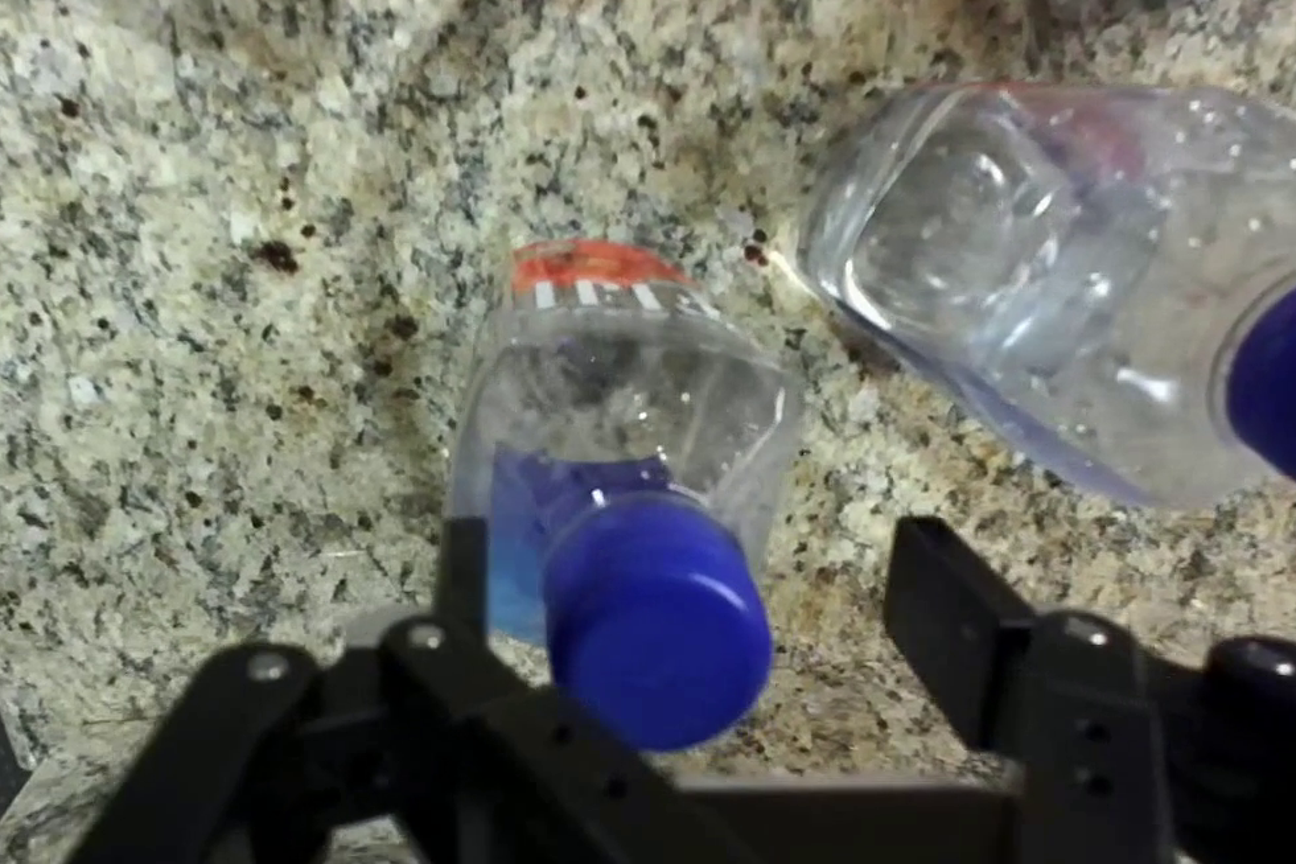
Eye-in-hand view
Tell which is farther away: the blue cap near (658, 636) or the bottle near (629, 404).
bottle
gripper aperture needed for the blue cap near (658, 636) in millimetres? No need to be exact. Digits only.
29
